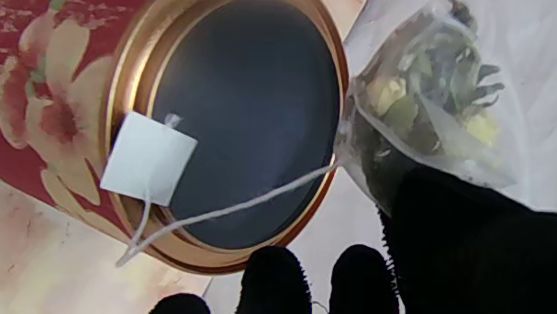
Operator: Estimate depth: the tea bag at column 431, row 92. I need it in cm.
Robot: 12.1cm.
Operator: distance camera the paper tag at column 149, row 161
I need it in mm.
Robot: 139mm.
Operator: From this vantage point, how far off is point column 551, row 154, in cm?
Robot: 31.1cm.
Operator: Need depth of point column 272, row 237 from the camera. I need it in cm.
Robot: 18.5cm.
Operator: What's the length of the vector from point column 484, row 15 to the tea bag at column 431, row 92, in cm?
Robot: 35.0cm.
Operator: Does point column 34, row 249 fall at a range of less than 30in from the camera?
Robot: Yes.
